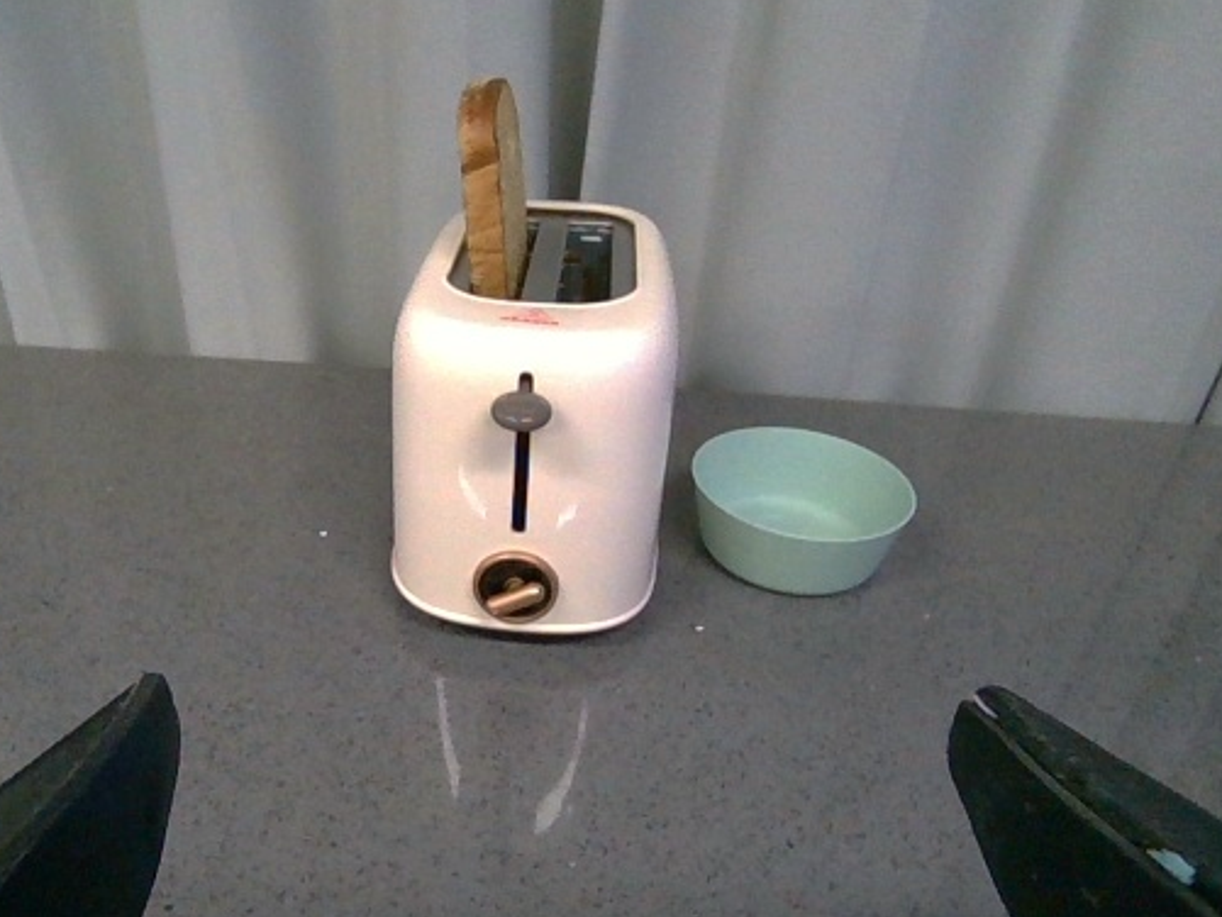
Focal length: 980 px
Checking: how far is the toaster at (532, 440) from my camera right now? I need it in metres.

Its depth is about 0.404m.

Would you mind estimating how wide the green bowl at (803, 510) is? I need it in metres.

Maybe 0.114m.

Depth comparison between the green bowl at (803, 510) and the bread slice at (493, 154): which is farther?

The green bowl is the more distant one.

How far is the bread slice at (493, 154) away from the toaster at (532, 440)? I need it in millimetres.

132mm

